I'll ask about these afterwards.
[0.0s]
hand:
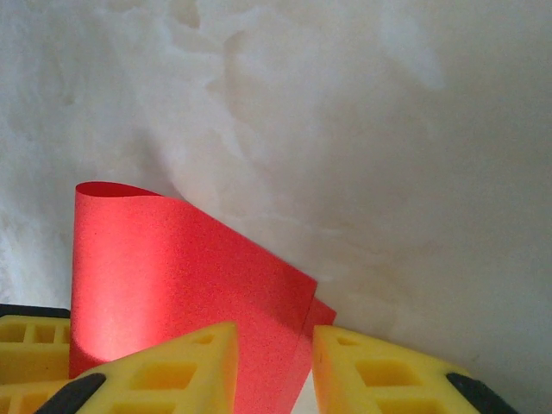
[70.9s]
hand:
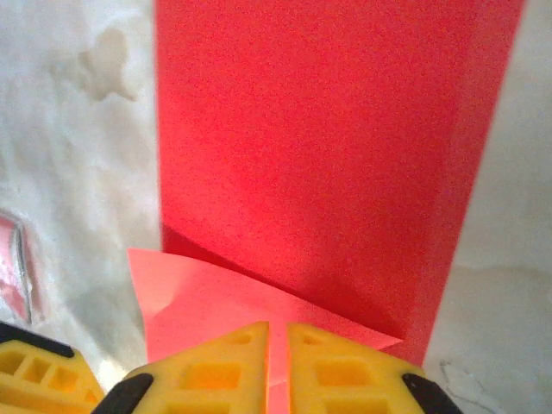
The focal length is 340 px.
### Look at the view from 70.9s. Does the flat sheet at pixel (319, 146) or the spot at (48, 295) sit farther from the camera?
Between the flat sheet at pixel (319, 146) and the spot at (48, 295), the more distant from the lens is the spot at (48, 295).

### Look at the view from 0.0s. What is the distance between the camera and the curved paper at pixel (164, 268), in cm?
The image puts the curved paper at pixel (164, 268) at a depth of 11.4 centimetres.

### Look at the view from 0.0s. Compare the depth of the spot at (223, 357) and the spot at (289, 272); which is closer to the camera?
Weighing the spot at (223, 357) against the spot at (289, 272) for camera distance, the nearer is the spot at (223, 357).

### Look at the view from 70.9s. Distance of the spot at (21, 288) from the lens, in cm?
From the lens, the spot at (21, 288) is about 25.5 centimetres away.

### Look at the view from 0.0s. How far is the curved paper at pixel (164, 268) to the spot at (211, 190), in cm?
Straight-line distance, the curved paper at pixel (164, 268) to the spot at (211, 190): 3.2 centimetres.

